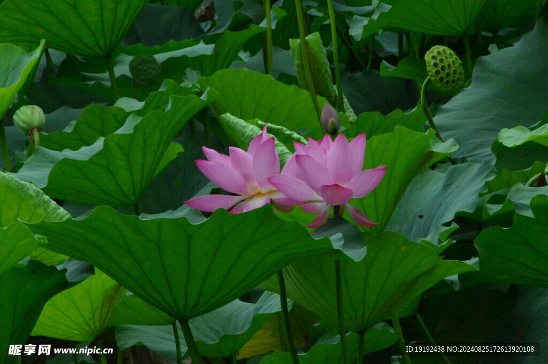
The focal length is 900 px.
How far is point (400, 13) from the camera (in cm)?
215.8
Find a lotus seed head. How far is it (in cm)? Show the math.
Position in the image: (444, 69)
Edge pixels: (433, 46), (456, 92)
Span in the image = √((456 - 433)² + (92 - 46)²) = 51 px
Physical span ≈ 11.2 cm
Distance = focal length × physical span / span in the image = 900 × 11.2 / 51 = 197.6 cm
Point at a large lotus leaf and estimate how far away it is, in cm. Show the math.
Position in the image: (184, 254)
Edge pixels: (48, 248), (331, 250)
Span in the image = √((331 - 48)² + (250 - 248)²) = 283 px
Physical span ≈ 43.9 cm
Distance = focal length × physical span / span in the image = 900 × 43.9 / 283 = 139.6 cm
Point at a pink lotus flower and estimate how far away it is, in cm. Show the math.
Position in the image: (329, 177)
Edge pixels: (268, 179), (383, 175)
Span in the image = √((383 - 268)² + (179 - 175)²) = 115 px
Physical span ≈ 17.7 cm
Distance = focal length × physical span / span in the image = 900 × 17.7 / 115 = 138.5 cm
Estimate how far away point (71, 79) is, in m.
2.58
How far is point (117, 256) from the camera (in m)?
1.41
